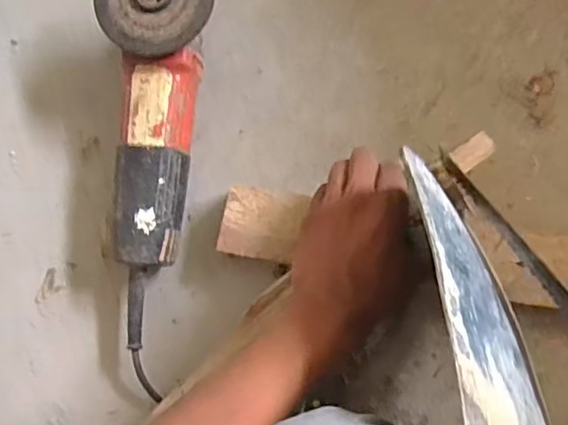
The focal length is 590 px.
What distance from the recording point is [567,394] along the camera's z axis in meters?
0.512

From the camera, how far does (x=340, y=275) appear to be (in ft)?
1.348

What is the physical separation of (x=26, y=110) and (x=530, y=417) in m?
0.498

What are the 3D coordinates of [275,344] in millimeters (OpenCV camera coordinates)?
(-6, 83, 371)

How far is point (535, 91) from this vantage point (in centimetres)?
53.2

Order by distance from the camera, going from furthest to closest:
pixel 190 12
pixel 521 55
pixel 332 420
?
pixel 521 55, pixel 190 12, pixel 332 420

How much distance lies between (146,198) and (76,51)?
0.183m

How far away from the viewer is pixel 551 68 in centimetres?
53.4

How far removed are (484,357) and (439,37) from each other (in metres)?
0.335

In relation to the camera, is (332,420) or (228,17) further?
(228,17)

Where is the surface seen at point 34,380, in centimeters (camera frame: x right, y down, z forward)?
(-23.6, 15.9, 54.0)

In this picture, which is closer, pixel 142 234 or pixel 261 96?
pixel 142 234

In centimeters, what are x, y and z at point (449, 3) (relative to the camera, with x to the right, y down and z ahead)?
(14.5, -18.5, 54.8)

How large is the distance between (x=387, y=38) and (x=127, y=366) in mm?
381

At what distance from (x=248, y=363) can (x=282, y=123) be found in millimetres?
262

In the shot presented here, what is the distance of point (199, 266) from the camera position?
1.782 feet

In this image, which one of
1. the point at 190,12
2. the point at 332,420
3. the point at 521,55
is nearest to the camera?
the point at 332,420

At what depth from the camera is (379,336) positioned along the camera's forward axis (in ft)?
1.705

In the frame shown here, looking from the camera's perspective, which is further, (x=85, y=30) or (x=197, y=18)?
(x=85, y=30)

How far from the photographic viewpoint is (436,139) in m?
0.533

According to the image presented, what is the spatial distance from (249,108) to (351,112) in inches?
3.69

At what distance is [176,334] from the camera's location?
53.1cm

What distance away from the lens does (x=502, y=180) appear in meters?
0.524
